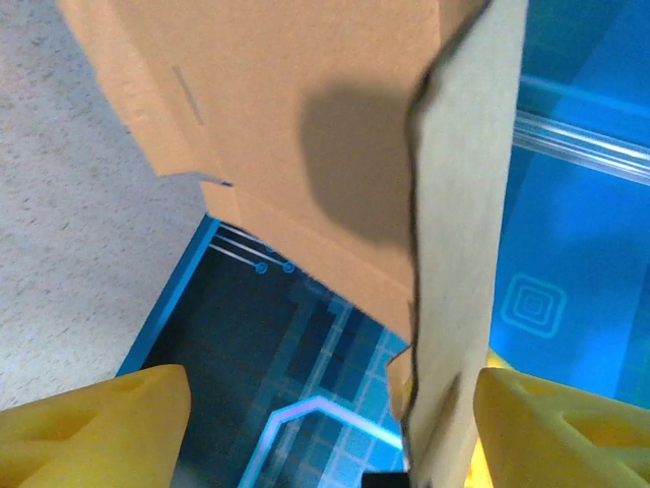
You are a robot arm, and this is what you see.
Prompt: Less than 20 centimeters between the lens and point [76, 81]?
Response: no

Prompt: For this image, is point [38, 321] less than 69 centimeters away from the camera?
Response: yes

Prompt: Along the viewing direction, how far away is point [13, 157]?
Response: 29.2 centimeters

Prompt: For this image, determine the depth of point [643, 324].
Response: 52.5 centimeters

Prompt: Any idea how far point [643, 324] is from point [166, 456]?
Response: 64.2 centimeters

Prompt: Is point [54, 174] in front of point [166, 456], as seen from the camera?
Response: no

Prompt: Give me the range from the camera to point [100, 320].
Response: 44.7 centimeters

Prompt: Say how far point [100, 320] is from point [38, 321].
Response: 8.2 centimeters

